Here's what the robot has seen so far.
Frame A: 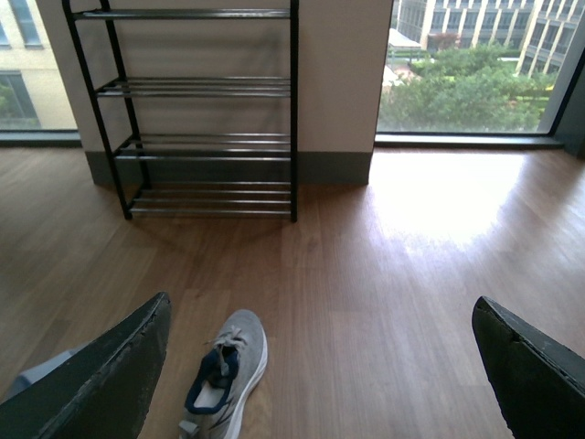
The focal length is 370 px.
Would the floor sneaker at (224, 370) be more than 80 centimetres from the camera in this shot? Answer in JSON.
{"estimate": false}
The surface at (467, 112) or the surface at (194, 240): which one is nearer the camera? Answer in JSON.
{"estimate": "surface at (194, 240)"}
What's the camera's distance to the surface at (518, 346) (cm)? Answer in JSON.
{"estimate_cm": 8.0}
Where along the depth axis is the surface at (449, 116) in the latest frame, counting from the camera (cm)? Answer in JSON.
{"estimate_cm": 158.7}
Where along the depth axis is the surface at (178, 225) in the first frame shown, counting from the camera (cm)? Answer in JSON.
{"estimate_cm": 103.4}
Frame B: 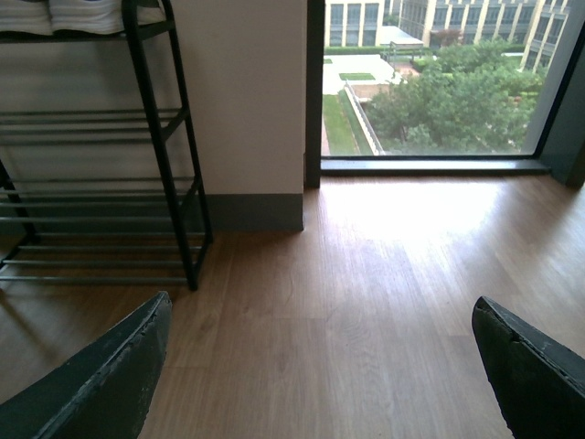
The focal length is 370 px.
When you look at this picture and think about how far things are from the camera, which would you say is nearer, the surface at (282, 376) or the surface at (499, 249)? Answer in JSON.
{"estimate": "surface at (282, 376)"}
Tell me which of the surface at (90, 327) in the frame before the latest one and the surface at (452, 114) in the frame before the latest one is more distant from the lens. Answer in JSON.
{"estimate": "surface at (452, 114) in the frame before the latest one"}
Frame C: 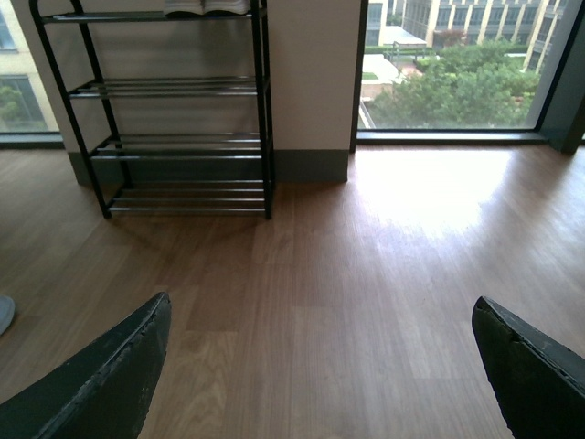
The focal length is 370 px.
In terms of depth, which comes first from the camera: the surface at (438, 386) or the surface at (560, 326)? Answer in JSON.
{"estimate": "surface at (438, 386)"}
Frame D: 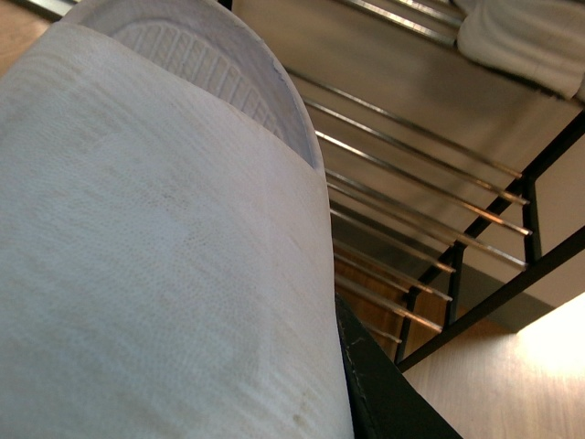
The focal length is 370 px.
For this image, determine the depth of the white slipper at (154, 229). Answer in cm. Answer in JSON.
{"estimate_cm": 5.8}
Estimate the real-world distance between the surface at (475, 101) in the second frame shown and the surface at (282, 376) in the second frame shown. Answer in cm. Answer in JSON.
{"estimate_cm": 110.7}
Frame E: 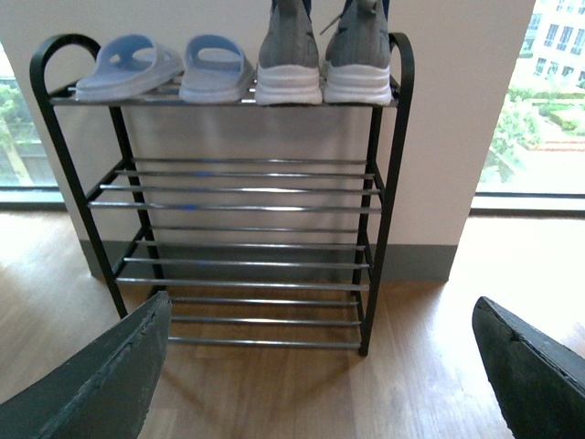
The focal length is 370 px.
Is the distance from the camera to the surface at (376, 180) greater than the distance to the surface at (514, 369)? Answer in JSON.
{"estimate": true}
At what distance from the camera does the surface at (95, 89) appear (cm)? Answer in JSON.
{"estimate_cm": 48.6}
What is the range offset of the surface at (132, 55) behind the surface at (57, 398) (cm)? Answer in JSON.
{"estimate_cm": 49.8}
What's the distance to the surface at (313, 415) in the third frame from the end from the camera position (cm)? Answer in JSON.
{"estimate_cm": 58.1}
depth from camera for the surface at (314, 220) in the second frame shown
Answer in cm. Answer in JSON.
{"estimate_cm": 109.3}
